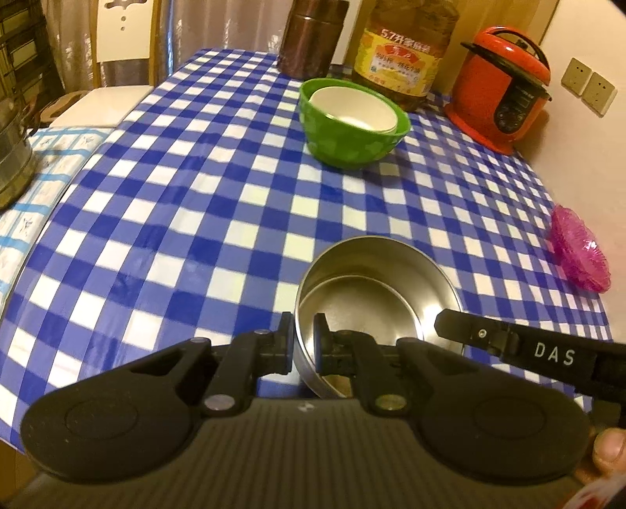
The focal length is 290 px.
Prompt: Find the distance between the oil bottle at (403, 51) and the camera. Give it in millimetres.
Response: 434 millimetres.

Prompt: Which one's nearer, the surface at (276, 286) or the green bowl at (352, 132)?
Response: The surface at (276, 286).

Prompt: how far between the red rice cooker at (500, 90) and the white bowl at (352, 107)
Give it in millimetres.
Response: 358 millimetres.

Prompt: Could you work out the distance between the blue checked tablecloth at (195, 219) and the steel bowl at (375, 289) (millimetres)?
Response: 179 millimetres.

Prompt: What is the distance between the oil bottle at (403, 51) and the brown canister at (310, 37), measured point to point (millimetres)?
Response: 182 millimetres.

